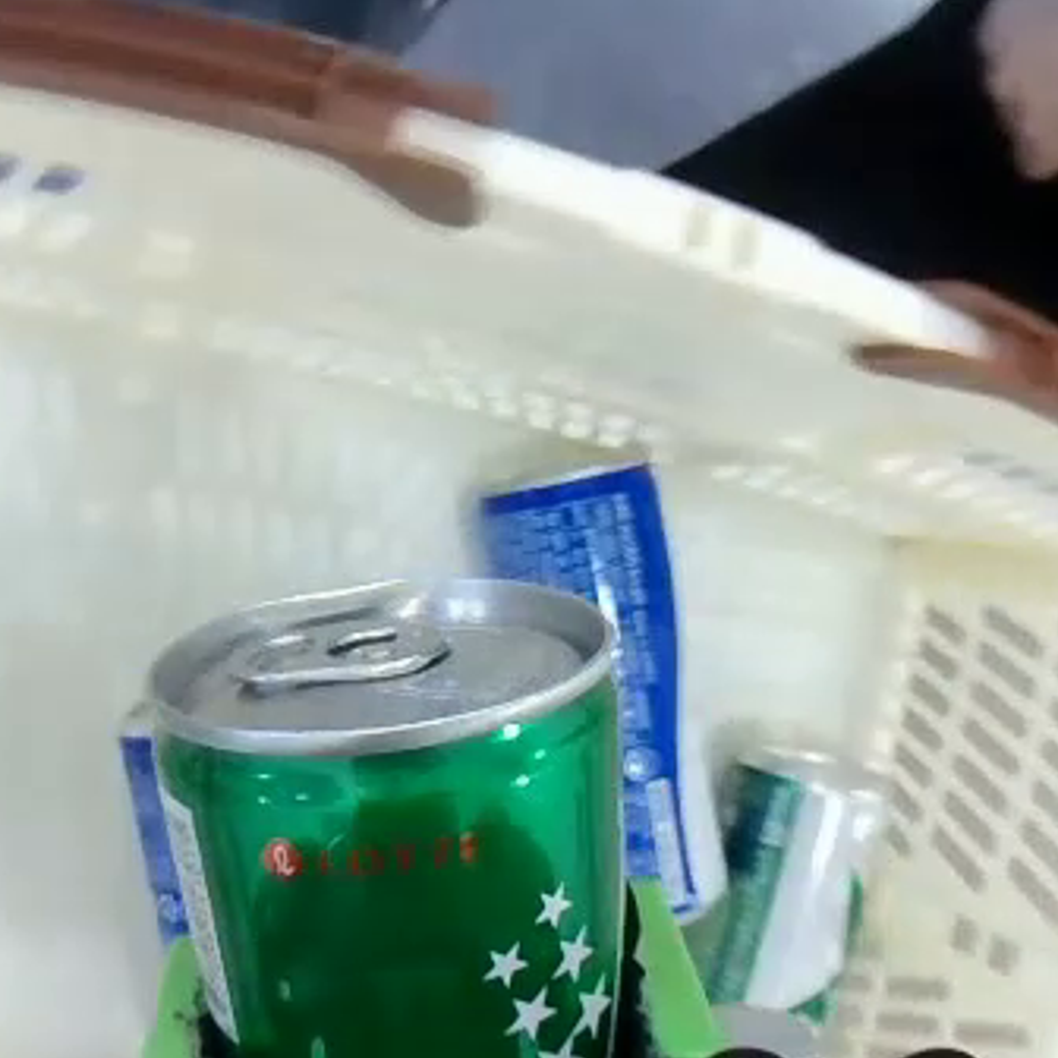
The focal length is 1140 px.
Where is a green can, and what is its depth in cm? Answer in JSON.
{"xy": [382, 754], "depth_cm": 10.4}
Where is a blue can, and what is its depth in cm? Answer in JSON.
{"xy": [587, 533], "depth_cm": 29.5}
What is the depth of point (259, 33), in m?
0.125
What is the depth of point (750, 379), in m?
0.201
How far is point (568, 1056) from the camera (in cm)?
11.7
